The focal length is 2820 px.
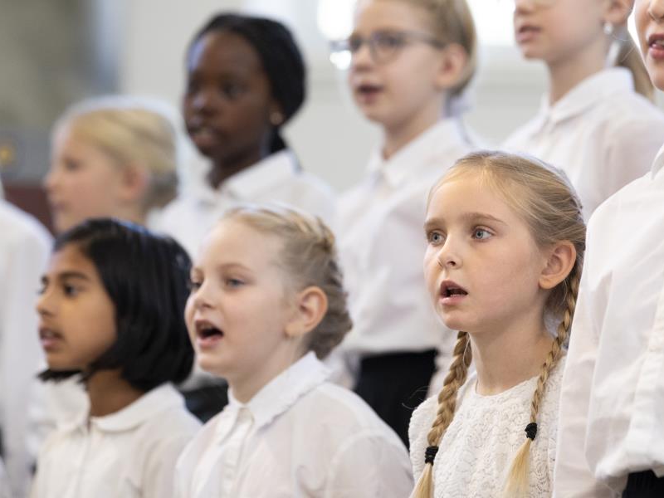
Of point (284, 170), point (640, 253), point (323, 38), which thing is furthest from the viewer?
point (323, 38)

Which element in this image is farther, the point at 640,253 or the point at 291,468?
the point at 291,468

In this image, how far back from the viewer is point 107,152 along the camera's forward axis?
758 cm

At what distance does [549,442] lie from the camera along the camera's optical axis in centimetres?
378

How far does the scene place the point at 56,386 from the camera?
6.88 m

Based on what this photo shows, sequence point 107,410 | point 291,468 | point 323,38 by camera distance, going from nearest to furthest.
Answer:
point 291,468 < point 107,410 < point 323,38

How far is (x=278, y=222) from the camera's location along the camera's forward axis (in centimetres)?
488

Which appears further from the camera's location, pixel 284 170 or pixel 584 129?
pixel 284 170

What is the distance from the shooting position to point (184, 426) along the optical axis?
5307 millimetres

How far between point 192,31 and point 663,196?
676cm

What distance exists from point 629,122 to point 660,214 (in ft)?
4.52

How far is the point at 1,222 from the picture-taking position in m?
7.32

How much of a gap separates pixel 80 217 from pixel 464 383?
3.43 m

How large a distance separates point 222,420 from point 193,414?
4.67 ft

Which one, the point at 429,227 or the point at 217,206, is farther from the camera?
the point at 217,206

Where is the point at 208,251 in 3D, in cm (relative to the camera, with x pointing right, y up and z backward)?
(-21, 0, -484)

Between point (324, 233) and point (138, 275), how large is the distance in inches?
22.7

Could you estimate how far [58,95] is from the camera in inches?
427

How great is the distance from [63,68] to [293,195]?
4.33m

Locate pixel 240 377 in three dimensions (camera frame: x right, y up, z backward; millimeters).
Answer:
(-157, -219, -4816)

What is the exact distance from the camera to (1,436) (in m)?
6.95

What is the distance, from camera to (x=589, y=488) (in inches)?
140

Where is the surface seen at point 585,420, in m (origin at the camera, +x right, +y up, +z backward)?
(0.32, -0.22, -3.59)
